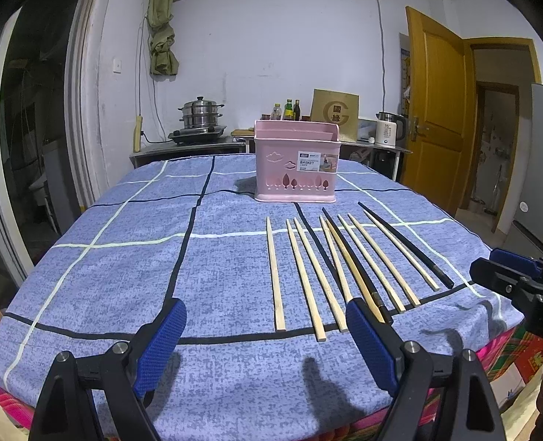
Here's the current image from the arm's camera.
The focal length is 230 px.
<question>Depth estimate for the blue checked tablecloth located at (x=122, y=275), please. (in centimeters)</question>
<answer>20.3 centimeters, roughly.</answer>
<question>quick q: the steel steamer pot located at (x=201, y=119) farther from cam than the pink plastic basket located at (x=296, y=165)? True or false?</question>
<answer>true</answer>
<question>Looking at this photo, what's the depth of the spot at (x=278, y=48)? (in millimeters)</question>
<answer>The spot at (x=278, y=48) sits about 1379 millimeters away.</answer>
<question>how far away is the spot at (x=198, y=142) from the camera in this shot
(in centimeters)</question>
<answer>It's 127.2 centimeters away.</answer>
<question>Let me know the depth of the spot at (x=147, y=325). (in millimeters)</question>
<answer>I'd say 76 millimeters.</answer>
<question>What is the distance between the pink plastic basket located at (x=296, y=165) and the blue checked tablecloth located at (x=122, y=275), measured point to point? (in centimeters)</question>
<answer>approx 30.4 centimeters</answer>
